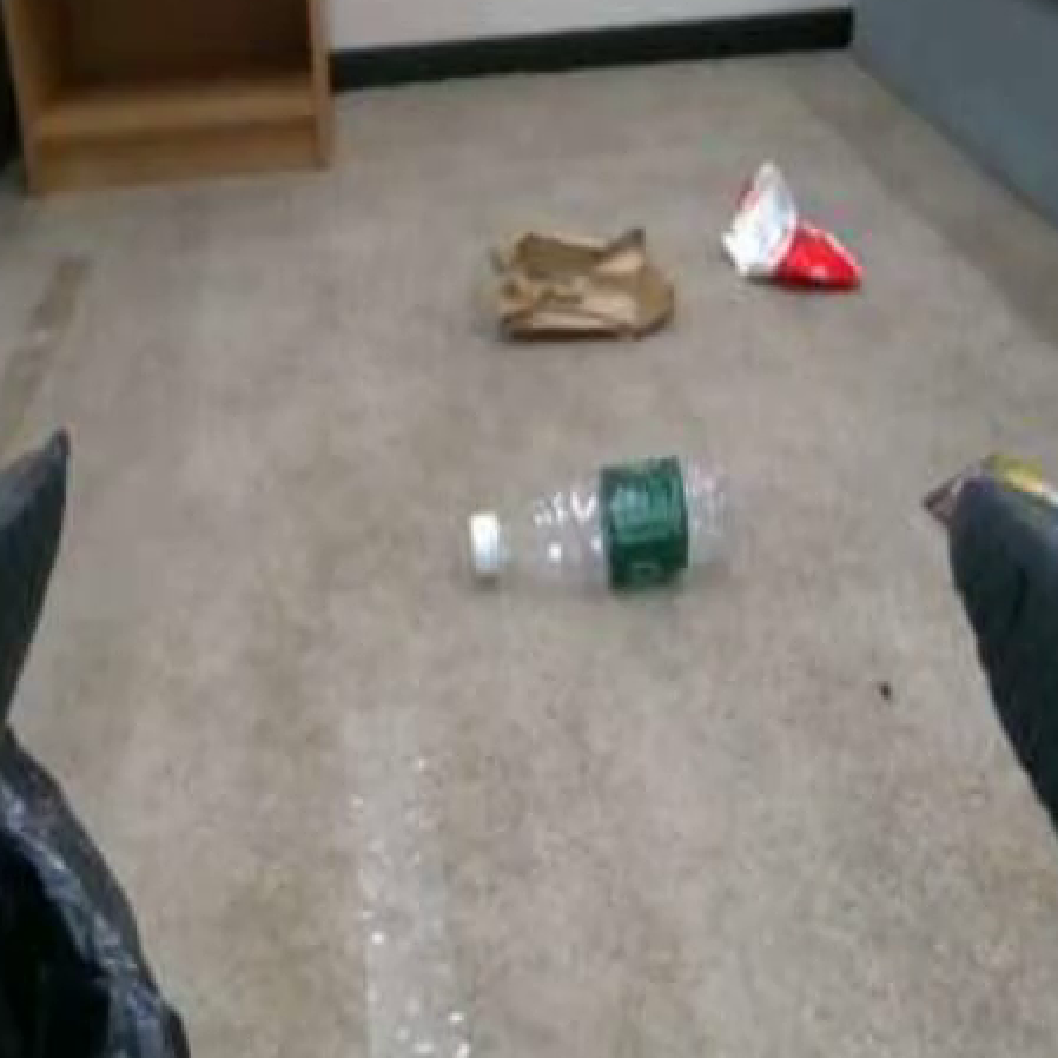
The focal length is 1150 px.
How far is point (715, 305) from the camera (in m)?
1.17
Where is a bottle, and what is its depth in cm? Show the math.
Position in the image: (635, 526)
Edges: (470, 547), (727, 513)
Apparent size = √((727 - 470)² + (547 - 513)²) = 259 px
True size ≈ 19.3 cm
Depth = focal length · true size / apparent size = 1150 · 19.3 / 259 = 85.7 cm
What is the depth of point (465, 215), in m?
1.39
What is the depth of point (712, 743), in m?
0.70
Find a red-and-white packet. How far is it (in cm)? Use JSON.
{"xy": [785, 248], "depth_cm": 117.5}
